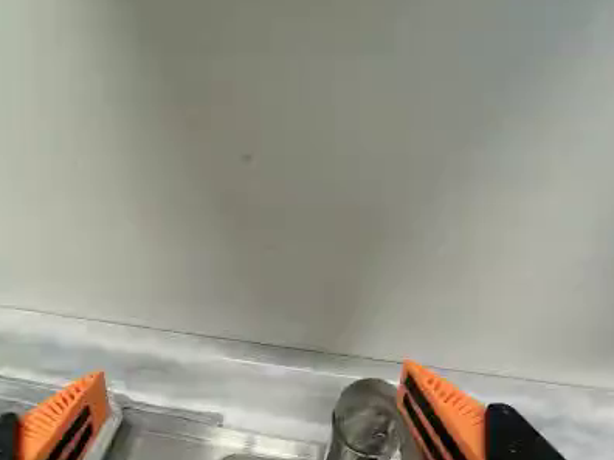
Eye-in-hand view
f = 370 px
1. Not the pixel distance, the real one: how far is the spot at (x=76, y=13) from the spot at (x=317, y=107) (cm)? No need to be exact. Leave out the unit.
15
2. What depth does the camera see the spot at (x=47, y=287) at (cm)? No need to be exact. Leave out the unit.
36
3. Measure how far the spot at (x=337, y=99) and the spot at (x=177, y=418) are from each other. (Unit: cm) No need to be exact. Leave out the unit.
37
